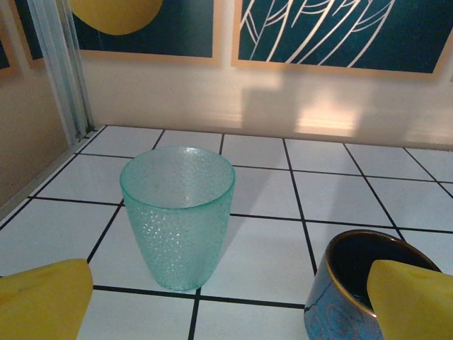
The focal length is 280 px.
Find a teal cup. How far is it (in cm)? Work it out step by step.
Pixel: (177, 188)
Edges: (160, 285), (182, 147)
Apparent span = √((182 − 160)² + (285 − 147)²) = 140 px
True span ≈ 10.9 cm
Distance from the camera = focal length × true span ÷ apparent span = 280 × 10.9 ÷ 140 = 21.8 cm
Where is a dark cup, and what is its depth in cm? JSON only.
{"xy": [338, 313], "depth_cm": 14.8}
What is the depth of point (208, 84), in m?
0.470
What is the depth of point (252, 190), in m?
0.344
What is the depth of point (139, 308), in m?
0.210
